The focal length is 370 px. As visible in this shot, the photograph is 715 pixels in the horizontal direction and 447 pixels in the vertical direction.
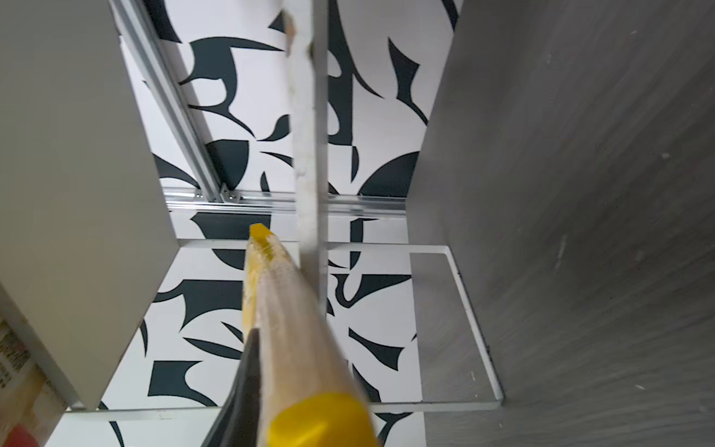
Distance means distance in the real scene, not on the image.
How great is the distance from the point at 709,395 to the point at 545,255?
0.404 ft

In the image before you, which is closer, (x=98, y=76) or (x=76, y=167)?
(x=76, y=167)

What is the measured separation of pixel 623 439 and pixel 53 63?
15.30 inches

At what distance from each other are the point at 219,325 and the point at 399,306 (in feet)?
1.120

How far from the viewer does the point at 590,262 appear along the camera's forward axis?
0.197 meters

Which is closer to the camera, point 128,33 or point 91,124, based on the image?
point 91,124

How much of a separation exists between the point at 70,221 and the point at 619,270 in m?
0.339

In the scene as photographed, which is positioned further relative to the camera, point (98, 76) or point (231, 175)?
point (231, 175)

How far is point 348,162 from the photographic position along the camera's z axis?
72.9cm

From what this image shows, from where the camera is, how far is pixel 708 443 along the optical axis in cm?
12.5

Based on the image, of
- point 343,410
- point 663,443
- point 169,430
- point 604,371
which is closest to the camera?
point 343,410

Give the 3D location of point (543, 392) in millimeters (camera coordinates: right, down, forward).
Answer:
(127, 108, 234)

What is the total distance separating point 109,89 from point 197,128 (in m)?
0.356

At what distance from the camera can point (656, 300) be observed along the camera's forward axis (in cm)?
15.3

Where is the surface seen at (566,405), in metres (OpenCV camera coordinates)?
(0.128, 0.105, 0.209)

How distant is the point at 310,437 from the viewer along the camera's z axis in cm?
7.3

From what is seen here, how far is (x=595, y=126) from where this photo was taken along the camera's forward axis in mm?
201

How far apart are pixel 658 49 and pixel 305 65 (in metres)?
0.155

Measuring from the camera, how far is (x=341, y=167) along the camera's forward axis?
73.7 centimetres

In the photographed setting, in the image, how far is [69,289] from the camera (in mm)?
260

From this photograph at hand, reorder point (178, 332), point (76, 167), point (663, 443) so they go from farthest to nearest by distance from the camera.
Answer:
1. point (178, 332)
2. point (76, 167)
3. point (663, 443)

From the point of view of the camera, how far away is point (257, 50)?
0.551 m

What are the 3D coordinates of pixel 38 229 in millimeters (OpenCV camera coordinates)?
(-193, 4, 237)
